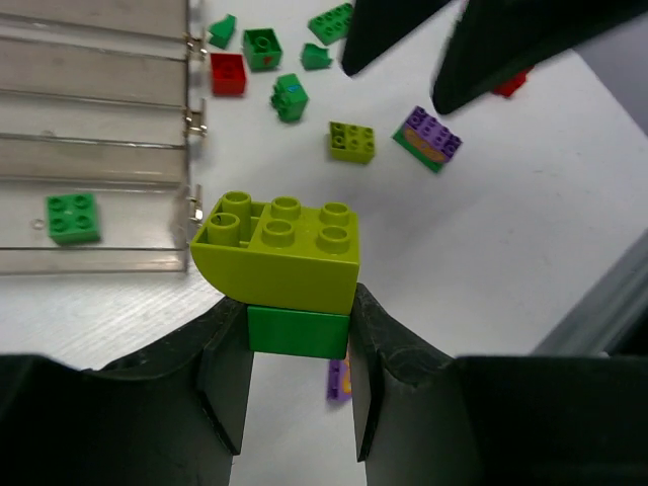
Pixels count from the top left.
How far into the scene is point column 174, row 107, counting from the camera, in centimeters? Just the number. 36.5
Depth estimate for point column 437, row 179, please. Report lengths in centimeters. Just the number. 43.2
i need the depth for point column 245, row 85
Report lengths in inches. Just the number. 14.9
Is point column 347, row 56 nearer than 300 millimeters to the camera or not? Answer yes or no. yes
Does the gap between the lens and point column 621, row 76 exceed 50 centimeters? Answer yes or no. yes
